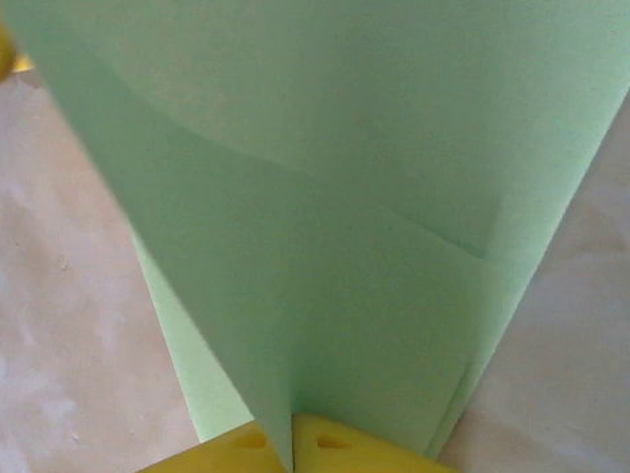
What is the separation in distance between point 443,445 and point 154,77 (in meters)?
0.078

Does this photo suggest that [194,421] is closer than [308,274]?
No

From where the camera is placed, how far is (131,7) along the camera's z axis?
0.089 m

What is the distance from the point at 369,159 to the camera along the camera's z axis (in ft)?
0.258

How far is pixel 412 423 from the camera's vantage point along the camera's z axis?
0.083m

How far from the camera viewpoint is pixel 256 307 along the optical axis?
0.094 m

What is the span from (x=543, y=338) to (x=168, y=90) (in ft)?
0.236

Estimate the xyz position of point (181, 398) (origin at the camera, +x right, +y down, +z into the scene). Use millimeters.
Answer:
(-28, 34, 109)

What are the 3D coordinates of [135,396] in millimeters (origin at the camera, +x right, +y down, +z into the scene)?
(-40, 36, 116)

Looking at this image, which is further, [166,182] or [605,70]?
[166,182]

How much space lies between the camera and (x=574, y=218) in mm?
69

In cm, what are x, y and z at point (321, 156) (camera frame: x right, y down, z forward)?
(0.1, -1.2, 8.3)

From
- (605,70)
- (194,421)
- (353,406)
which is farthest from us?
(194,421)

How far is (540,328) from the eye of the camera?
73mm

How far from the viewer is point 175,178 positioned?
0.321 feet

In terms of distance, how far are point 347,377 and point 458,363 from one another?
0.018 m

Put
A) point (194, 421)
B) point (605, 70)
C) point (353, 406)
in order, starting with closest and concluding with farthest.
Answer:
point (605, 70) < point (353, 406) < point (194, 421)

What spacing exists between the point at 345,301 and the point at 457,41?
4.1cm

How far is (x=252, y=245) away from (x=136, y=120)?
0.106 feet

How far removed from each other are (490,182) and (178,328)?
6.6 cm

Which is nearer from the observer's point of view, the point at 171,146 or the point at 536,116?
the point at 536,116

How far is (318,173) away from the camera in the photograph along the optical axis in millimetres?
84

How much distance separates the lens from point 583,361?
0.231ft
